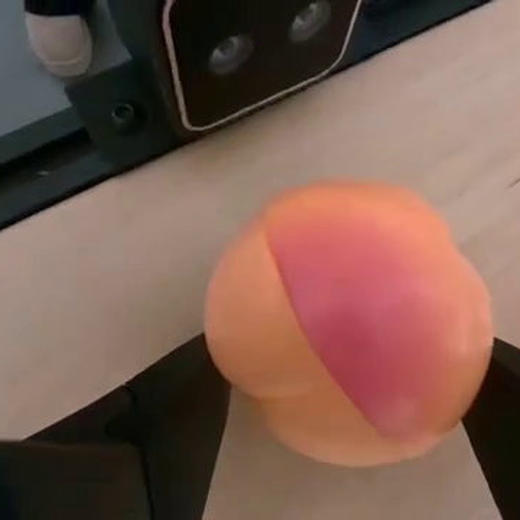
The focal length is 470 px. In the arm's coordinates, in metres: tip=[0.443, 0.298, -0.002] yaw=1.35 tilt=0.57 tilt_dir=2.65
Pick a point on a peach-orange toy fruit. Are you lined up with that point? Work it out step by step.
Peach-orange toy fruit: at (350, 325)
Where the gripper would land: (349, 343)
Offset right in the image ~ -0.010 m
Offset up in the image ~ 0.002 m
Image right, in the arm's axes = (cos(yaw), sin(yaw)) = (cos(1.35), sin(1.35)) = (0.219, 0.976)
Image up, in the arm's axes = (-sin(yaw), cos(yaw)) = (-0.976, 0.219)
Move = offset right * image right + offset up * image up = -0.010 * (0.219, 0.976) + 0.002 * (-0.976, 0.219) = (-0.004, -0.009) m
Goal = tip + move = (0.443, 0.298) + (-0.004, -0.009) = (0.439, 0.289) m
Length of the move = sqrt((-0.004)**2 + (-0.009)**2) = 0.010 m
Lined up (within 0.02 m)? 0.010 < 0.02, so yes
